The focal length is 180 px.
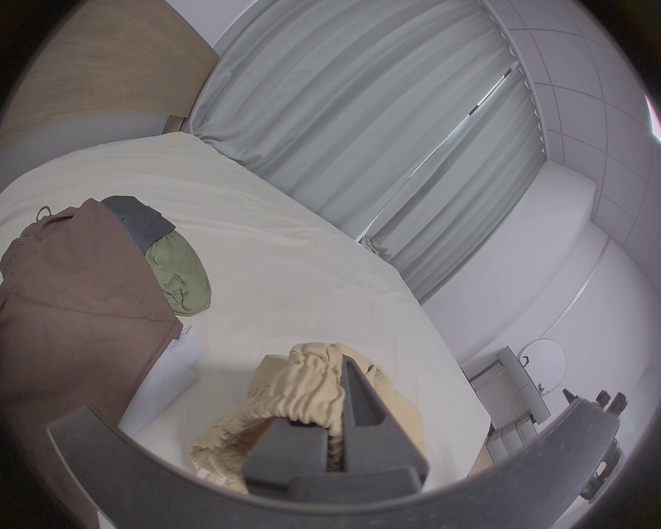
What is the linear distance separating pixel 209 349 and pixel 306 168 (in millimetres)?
1102

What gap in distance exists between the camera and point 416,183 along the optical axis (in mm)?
1194

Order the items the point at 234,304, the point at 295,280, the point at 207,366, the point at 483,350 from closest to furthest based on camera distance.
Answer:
the point at 207,366
the point at 234,304
the point at 295,280
the point at 483,350

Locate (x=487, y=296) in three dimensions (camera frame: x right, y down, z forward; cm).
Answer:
(179.0, 35.3, 160.5)

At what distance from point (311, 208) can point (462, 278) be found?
190.5 cm

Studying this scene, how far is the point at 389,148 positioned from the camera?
1.022 meters

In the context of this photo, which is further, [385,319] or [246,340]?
[385,319]

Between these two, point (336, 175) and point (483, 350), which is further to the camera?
point (483, 350)

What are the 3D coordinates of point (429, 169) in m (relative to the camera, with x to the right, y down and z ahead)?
(0.743, -0.718, 1.136)

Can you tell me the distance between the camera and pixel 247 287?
338 mm

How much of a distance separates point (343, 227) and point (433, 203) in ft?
2.541

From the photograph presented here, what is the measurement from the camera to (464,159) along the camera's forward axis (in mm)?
1079

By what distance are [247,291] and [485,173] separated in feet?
6.581

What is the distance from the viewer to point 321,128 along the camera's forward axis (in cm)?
89.3

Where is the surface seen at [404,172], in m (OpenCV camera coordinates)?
(0.529, -0.666, 1.136)

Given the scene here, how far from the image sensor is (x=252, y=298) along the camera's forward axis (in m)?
0.327

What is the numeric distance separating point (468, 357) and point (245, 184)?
2663mm

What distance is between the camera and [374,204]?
1.262m

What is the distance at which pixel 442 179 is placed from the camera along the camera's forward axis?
117.0cm

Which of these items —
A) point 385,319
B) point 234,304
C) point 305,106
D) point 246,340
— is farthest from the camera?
point 305,106

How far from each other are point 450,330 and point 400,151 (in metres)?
1.977

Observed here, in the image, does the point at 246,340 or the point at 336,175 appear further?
the point at 336,175

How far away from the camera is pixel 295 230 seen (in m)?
0.717
